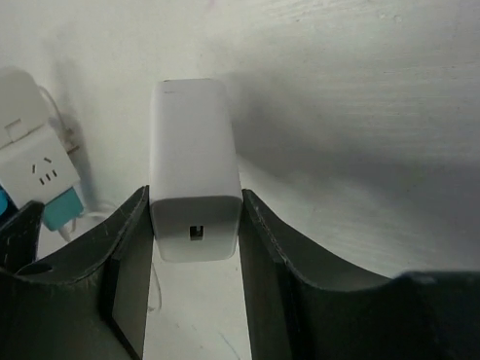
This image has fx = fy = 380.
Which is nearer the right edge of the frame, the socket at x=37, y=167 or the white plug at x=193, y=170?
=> The white plug
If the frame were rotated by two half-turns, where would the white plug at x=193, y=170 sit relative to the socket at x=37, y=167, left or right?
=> Right
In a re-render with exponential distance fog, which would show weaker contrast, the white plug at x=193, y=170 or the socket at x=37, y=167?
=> The socket
